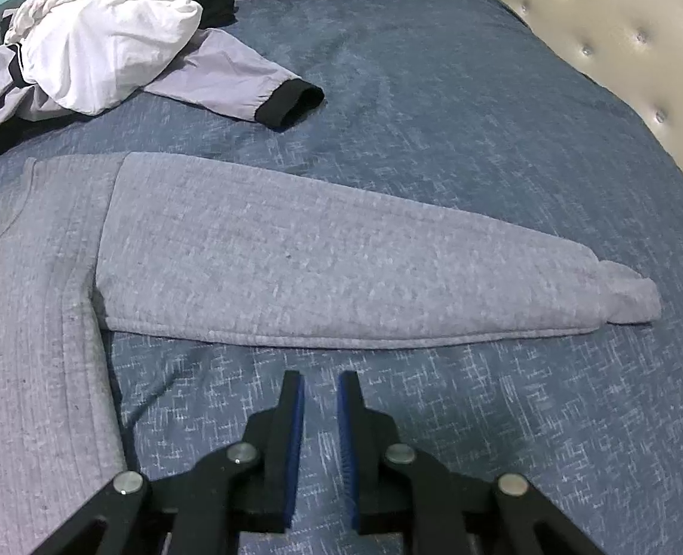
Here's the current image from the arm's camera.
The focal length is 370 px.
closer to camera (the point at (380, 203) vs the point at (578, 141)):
point at (380, 203)
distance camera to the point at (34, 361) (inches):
8.1
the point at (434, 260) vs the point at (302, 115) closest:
point at (434, 260)
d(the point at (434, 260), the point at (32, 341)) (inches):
13.0
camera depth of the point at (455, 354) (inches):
9.7
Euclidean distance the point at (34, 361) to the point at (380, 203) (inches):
12.4
